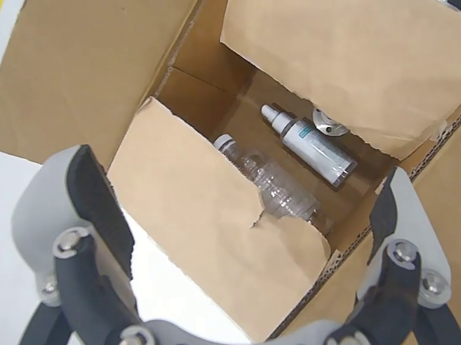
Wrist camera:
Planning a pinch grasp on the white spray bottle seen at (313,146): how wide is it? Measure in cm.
about 3.9 cm

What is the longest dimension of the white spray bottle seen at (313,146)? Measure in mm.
about 140 mm

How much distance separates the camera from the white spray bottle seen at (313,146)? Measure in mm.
about 351 mm

